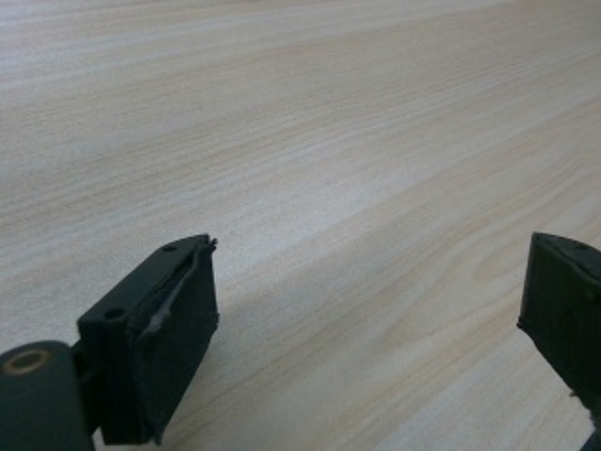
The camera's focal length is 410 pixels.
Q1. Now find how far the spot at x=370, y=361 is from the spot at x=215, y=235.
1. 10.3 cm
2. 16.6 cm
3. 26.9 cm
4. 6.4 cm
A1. 4.

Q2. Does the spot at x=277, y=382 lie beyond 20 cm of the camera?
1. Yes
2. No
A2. 2.

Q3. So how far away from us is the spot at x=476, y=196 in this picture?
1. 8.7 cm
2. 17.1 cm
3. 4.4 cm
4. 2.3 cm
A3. 2.

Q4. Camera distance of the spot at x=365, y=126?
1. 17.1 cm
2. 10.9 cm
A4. 1.

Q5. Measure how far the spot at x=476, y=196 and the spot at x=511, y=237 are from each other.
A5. 2.3 cm.

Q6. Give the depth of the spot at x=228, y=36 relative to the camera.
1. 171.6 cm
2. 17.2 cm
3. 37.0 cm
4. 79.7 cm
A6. 2.

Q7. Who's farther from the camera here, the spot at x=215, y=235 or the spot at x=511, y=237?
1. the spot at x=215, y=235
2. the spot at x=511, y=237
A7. 2.

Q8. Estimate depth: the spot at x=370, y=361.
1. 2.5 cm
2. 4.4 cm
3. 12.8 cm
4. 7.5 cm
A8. 3.

